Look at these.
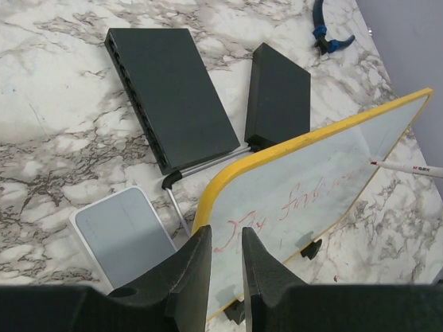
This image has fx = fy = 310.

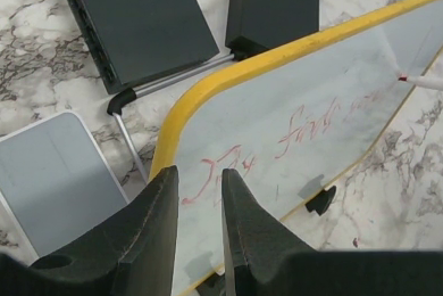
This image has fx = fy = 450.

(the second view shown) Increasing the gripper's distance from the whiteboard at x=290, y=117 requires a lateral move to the left.
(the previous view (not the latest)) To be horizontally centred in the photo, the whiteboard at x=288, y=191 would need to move left.
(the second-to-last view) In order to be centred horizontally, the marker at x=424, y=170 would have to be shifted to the left.
